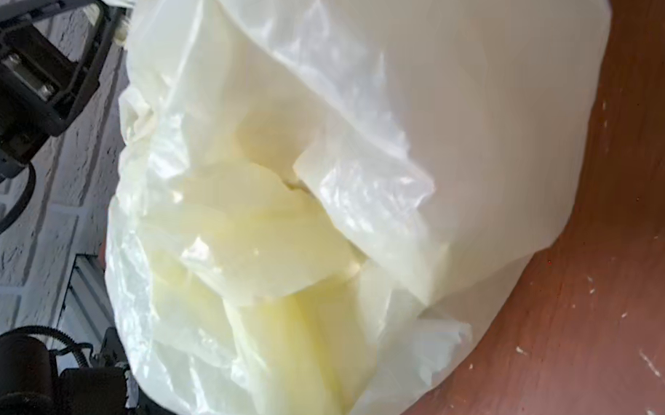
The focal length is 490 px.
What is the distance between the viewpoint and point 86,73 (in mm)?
303

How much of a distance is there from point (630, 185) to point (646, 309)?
0.048m

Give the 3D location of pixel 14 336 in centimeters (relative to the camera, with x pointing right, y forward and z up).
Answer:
(-28.2, 46.0, -10.7)

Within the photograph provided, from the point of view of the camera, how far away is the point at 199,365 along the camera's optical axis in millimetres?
133

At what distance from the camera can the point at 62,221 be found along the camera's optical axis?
2.429 feet

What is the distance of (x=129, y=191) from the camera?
0.131 m

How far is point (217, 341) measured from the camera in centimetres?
12.8

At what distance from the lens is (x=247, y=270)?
0.119 metres

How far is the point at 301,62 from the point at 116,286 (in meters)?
0.095

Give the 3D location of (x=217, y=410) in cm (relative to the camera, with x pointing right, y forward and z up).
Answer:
(-2.9, 13.0, -4.9)

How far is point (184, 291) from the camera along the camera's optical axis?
0.428 ft

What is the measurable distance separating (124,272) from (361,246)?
75mm

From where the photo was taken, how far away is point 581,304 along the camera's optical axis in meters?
0.209

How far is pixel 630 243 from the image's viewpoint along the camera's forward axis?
19.8 centimetres

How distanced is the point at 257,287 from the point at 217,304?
0.050 ft

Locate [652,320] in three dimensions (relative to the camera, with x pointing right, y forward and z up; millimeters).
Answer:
(126, 188, -42)
